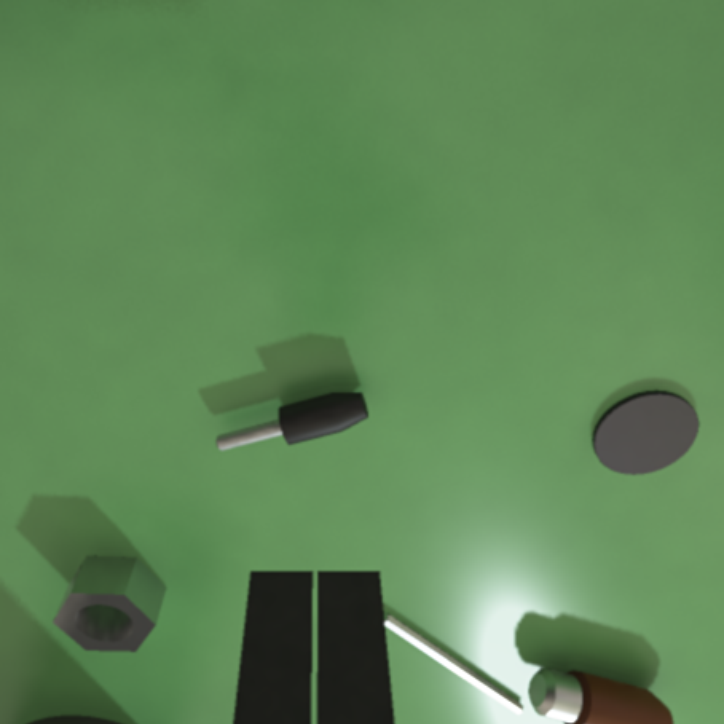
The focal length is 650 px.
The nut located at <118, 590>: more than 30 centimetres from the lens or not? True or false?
False
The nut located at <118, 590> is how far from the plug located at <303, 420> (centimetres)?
Around 7.7 centimetres
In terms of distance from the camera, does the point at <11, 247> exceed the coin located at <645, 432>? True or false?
False
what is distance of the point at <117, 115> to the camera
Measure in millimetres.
Around 124 millimetres
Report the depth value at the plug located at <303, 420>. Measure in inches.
Around 6.0 inches
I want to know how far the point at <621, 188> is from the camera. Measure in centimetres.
Around 13.6 centimetres
